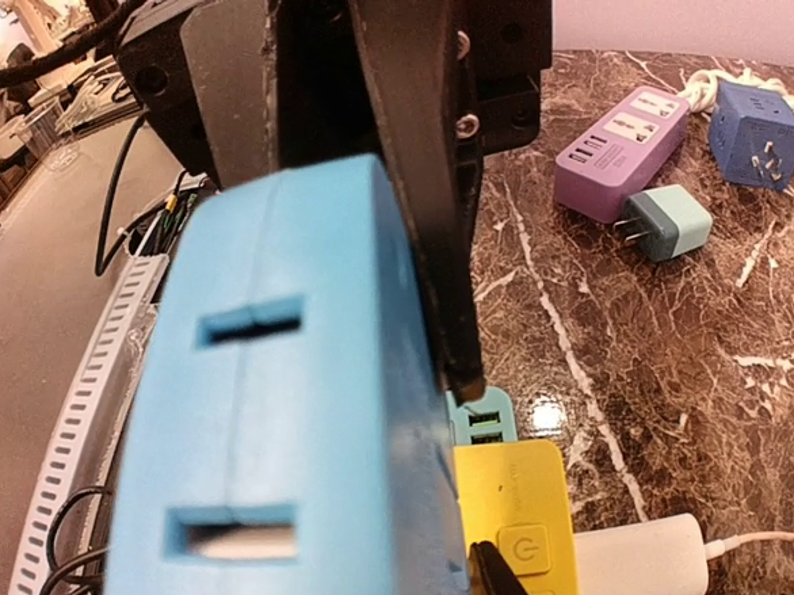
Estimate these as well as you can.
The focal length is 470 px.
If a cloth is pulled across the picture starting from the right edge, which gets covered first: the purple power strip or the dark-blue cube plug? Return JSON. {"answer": "the dark-blue cube plug"}
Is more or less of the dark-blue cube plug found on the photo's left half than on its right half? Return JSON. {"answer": "less"}
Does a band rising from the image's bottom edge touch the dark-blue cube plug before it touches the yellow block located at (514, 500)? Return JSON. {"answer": "no"}
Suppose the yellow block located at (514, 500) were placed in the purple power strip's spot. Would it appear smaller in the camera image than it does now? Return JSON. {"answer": "yes"}
